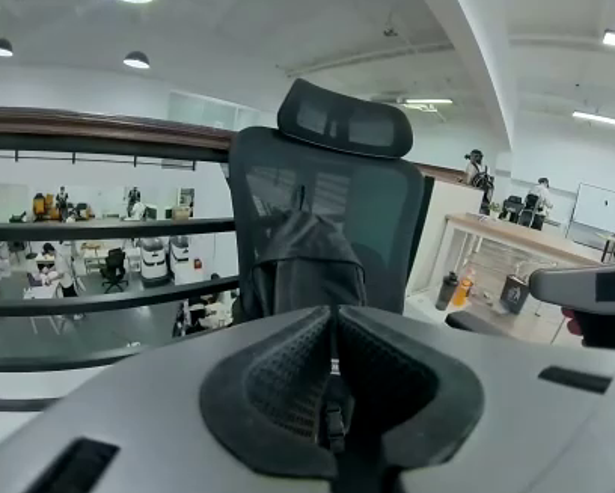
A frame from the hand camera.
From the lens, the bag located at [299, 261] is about 38 cm away.
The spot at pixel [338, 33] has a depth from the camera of 292 cm.
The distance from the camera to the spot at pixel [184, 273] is 442 cm.
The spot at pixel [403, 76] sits 377 cm from the camera.
